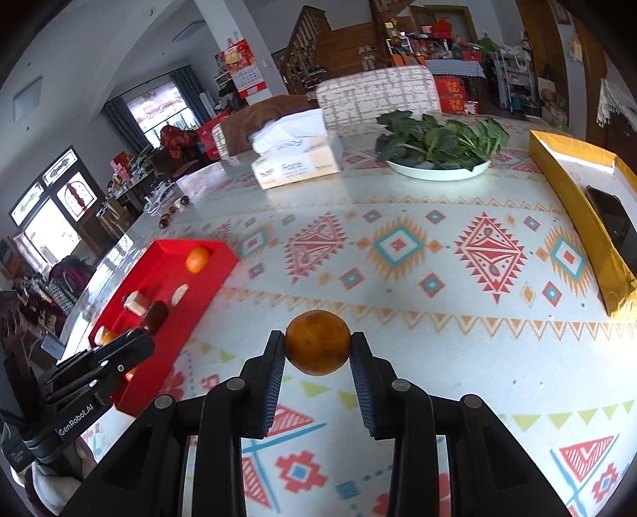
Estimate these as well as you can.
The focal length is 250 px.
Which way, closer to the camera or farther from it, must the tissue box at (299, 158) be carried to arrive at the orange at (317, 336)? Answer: closer
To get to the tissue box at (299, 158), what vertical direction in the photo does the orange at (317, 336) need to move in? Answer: up
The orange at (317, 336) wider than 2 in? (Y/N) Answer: N
